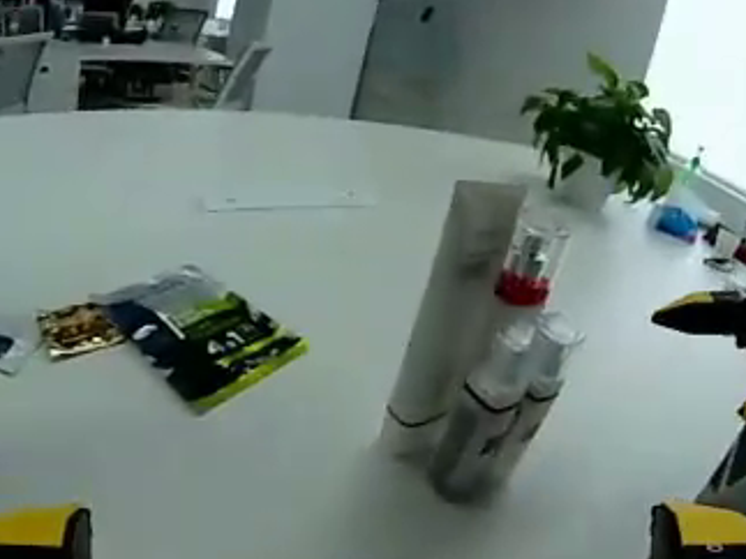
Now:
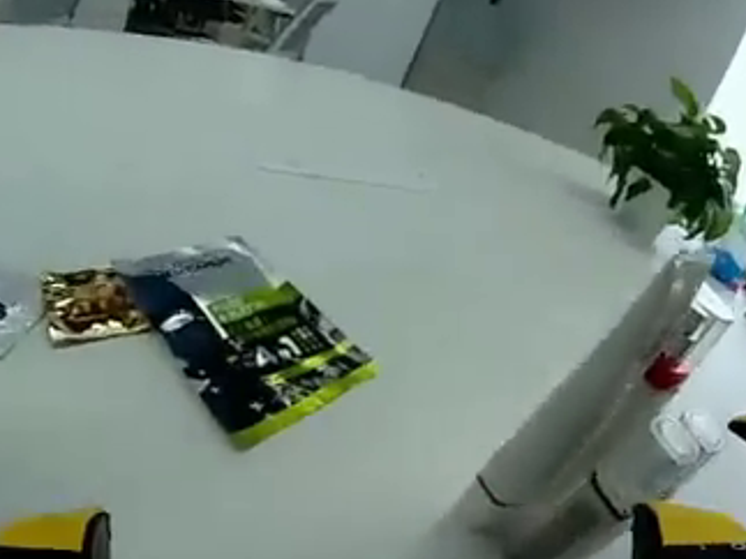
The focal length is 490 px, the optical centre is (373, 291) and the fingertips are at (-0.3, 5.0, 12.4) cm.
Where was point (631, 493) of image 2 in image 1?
[498, 389]
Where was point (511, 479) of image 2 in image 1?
[408, 401]
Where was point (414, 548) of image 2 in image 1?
[347, 477]
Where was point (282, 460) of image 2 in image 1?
[233, 421]
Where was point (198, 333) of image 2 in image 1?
[162, 337]
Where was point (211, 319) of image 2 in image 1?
[171, 327]
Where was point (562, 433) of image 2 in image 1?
[430, 350]
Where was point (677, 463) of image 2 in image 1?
[523, 353]
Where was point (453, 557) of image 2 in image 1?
[381, 480]
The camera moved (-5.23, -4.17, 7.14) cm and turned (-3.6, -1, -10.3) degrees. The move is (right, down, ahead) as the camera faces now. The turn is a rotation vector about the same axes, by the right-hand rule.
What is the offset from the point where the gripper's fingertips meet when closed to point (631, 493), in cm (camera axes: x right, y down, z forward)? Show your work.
Match in image 1: (498, 389)
Lens distortion: too large to triangulate
Depth by eye ≈ 18.0 cm
Right of the camera ≈ 11.3 cm
Down from the camera ≈ 8.9 cm
From the fingertips = (right, down, depth) - fingertips = (11.3, 8.9, 18.0) - (-0.3, 5.0, 12.4) = (11.6, 3.9, 5.6) cm
If I closed now, would that point be between the fingertips? no
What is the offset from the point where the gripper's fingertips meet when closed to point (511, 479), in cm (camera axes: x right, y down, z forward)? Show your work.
Match in image 1: (408, 401)
Lens distortion: too large to triangulate
Depth by eye ≈ 22.3 cm
Right of the camera ≈ 6.8 cm
Down from the camera ≈ 9.3 cm
From the fingertips = (right, down, depth) - fingertips = (6.8, 9.3, 22.3) - (-0.3, 5.0, 12.4) = (7.1, 4.3, 9.9) cm
If I closed now, would that point be between the fingertips? no
